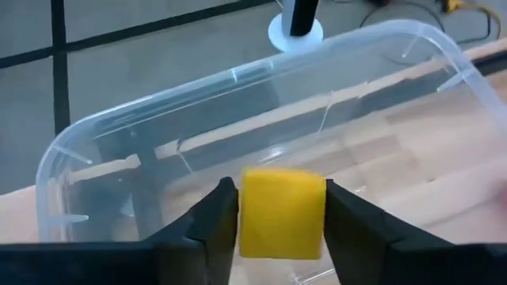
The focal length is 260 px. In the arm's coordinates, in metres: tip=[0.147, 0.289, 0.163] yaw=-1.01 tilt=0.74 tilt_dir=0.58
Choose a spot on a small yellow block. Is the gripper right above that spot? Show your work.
Small yellow block: at (283, 213)
Going straight down, the gripper lands at: (279, 189)
Gap right in the picture ≈ -0.001 m
Gap up in the picture ≈ -0.013 m
Picture right, in the arm's axes = (cos(yaw), sin(yaw)) = (cos(-1.01), sin(-1.01)) = (0.532, -0.847)
Picture up, in the arm's axes = (-sin(yaw), cos(yaw)) = (0.847, 0.532)
Move = gap right × picture right + gap up × picture up = -0.001 × (0.532, -0.847) + (-0.013) × (0.847, 0.532) = (-0.012, -0.006) m
Target = tip + move = (0.147, 0.289) + (-0.012, -0.006) = (0.135, 0.283) m
Distance to move = √((-0.012)² + (-0.006)²) = 0.013 m
Lined up (within 0.02 m)? 0.013 < 0.02, so yes
